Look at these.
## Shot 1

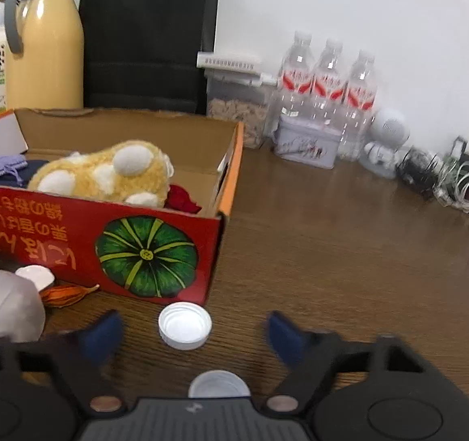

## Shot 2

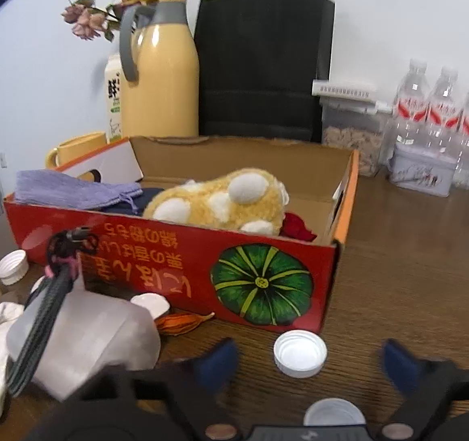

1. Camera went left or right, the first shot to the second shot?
left
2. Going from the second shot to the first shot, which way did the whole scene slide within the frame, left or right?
left
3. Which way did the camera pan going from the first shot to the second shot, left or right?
left
